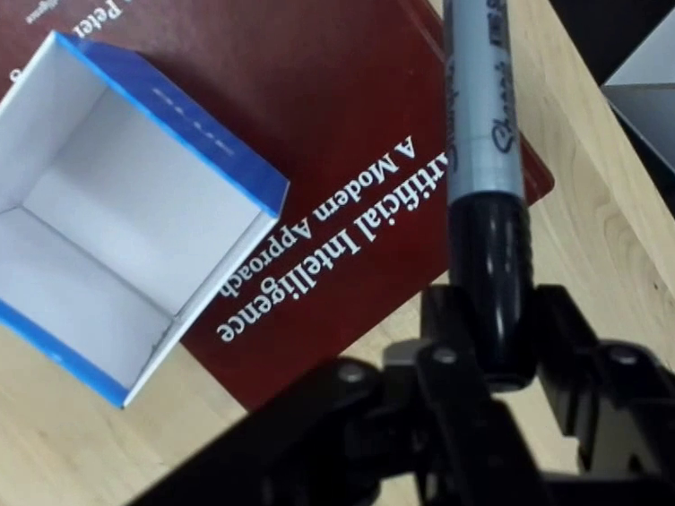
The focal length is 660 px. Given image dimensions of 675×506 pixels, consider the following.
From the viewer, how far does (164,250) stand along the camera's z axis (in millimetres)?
322

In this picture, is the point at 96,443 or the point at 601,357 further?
the point at 96,443

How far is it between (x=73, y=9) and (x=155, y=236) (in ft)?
0.345

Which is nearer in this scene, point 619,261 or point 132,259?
point 132,259

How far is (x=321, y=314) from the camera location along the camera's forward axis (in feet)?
1.087

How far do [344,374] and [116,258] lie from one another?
23.1 centimetres

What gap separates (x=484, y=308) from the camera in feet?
0.531

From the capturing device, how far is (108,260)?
0.322 m

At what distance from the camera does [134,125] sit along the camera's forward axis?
1.014 ft

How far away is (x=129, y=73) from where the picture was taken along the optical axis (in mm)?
248

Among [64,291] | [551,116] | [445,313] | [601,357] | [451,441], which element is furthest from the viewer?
[551,116]

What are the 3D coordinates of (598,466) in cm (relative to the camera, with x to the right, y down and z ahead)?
(4.9, 4.0, 12.0)

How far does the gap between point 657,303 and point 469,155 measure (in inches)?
9.94

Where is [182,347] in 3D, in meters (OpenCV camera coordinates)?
(-0.085, 0.053, 0.369)

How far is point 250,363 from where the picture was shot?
338 mm

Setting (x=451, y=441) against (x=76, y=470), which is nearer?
(x=451, y=441)

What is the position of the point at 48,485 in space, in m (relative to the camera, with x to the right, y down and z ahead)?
(-0.164, 0.133, 0.385)

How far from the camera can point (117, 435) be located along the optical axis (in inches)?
14.95

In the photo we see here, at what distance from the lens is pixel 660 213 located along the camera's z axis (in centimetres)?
36.3

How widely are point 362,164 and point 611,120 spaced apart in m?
0.145

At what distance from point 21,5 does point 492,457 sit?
29.3 cm

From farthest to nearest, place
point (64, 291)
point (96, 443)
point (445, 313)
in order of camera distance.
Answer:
1. point (96, 443)
2. point (64, 291)
3. point (445, 313)

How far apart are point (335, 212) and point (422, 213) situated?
4.2 centimetres
